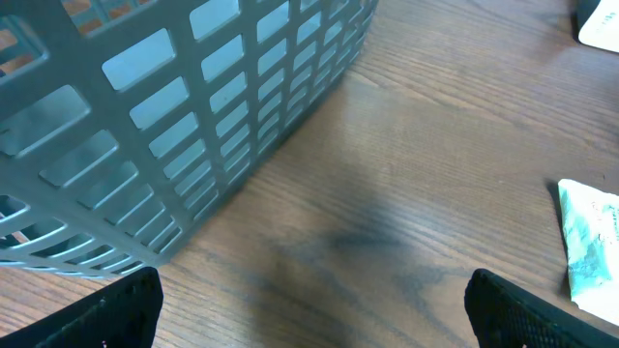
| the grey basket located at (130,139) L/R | left |
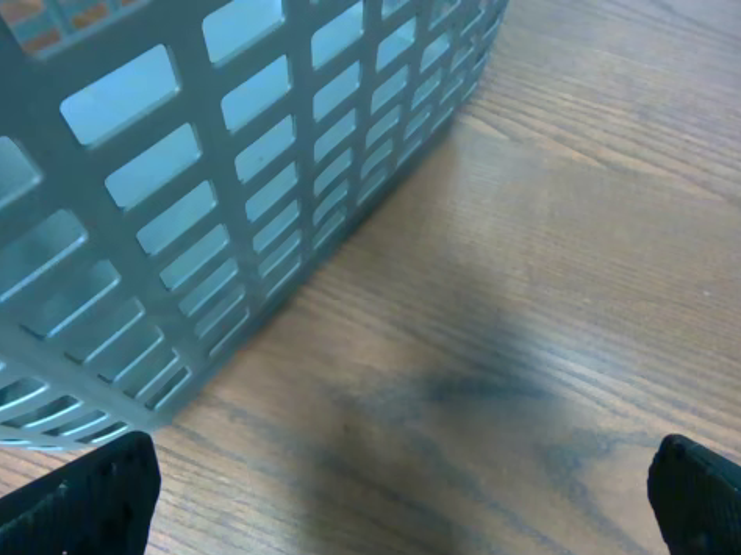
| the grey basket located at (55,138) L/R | left |
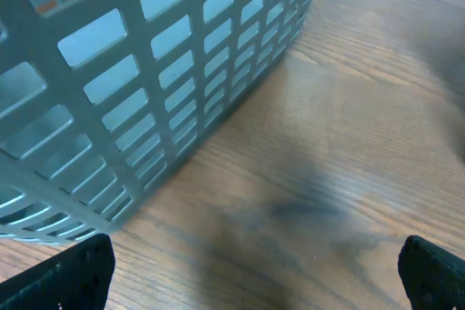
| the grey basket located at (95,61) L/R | left |
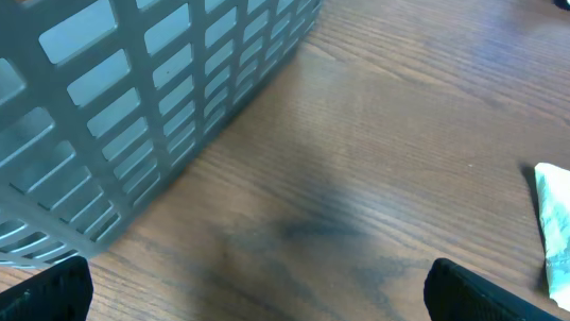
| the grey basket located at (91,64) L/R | left |
